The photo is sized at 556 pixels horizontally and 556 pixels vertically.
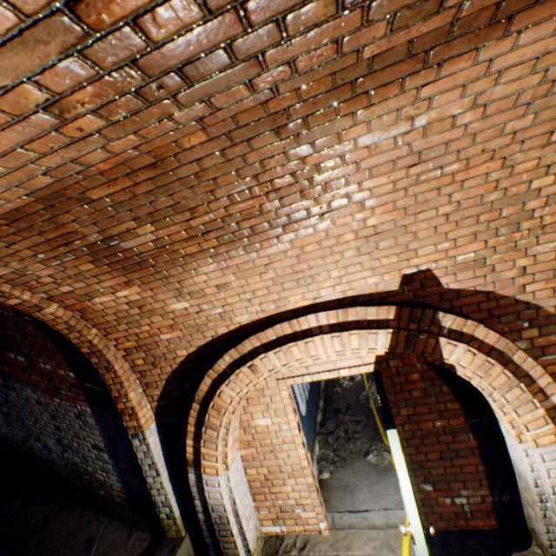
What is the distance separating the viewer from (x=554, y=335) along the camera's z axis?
261cm

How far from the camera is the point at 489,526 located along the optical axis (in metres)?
3.19

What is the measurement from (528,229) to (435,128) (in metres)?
1.40

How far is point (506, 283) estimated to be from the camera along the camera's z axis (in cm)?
253

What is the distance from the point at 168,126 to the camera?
1063 millimetres

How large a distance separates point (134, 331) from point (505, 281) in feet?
12.6

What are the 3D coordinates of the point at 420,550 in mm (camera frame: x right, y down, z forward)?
(1186, 2260, 2307)

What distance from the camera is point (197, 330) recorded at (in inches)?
124

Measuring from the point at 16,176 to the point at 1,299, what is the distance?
2.23 m

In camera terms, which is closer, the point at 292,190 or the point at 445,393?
the point at 292,190

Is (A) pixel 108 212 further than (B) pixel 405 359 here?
No

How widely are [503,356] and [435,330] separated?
60cm

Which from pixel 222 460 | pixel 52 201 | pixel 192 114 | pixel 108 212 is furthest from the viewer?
pixel 222 460

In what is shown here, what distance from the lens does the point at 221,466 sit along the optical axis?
330 cm

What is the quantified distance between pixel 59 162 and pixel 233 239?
1.29 m

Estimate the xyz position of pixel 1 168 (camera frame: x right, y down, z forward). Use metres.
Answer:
(-1.02, -0.40, 1.03)

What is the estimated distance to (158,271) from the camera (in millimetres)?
2559

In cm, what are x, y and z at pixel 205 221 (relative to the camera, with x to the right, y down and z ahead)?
(-54, -42, 207)

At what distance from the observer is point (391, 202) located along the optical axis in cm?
208

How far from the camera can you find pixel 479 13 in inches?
41.1

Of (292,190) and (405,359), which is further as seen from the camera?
(405,359)

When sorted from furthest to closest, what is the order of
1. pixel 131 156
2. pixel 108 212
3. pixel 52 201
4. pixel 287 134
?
pixel 108 212 → pixel 52 201 → pixel 287 134 → pixel 131 156

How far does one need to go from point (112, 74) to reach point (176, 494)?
4688mm
